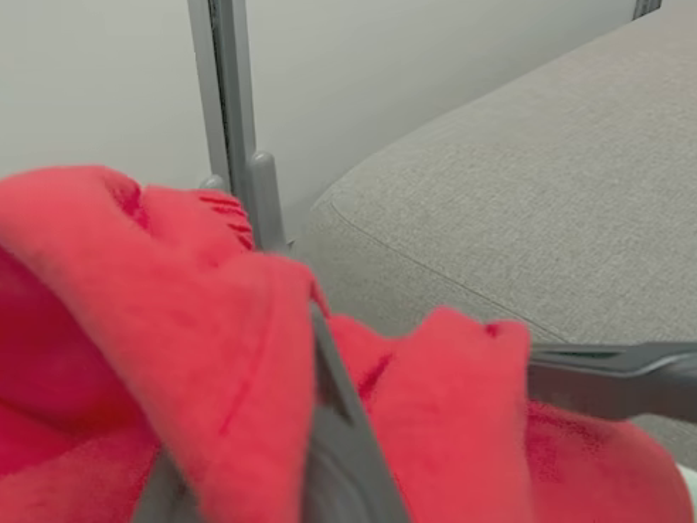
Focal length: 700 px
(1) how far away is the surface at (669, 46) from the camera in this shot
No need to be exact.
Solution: 756 mm
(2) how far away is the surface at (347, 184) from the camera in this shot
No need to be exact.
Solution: 604 mm
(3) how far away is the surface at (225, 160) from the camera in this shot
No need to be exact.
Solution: 824 mm
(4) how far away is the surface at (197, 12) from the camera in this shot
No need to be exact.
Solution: 703 mm
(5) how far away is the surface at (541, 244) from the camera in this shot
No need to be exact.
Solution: 491 mm
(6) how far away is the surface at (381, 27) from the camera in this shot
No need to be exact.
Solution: 922 mm
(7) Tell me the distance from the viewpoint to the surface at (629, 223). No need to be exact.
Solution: 494 mm
